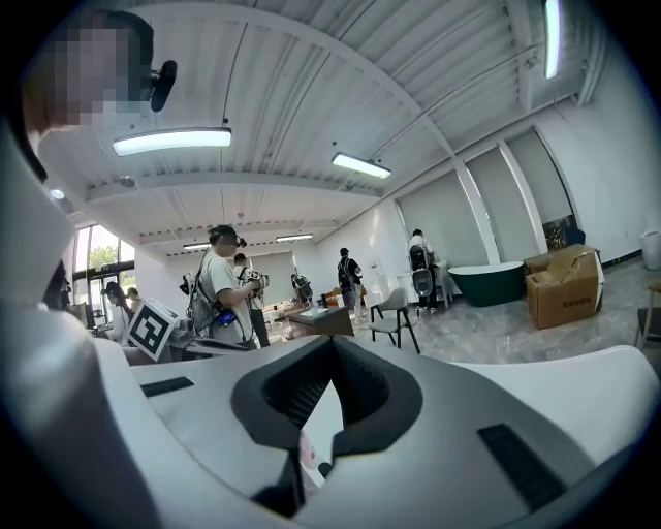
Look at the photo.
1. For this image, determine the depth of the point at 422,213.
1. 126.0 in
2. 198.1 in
1
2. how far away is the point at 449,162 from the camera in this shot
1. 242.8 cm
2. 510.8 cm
1
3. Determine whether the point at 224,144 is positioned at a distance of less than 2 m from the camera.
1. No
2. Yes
2
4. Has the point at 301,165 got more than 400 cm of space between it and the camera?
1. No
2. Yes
1
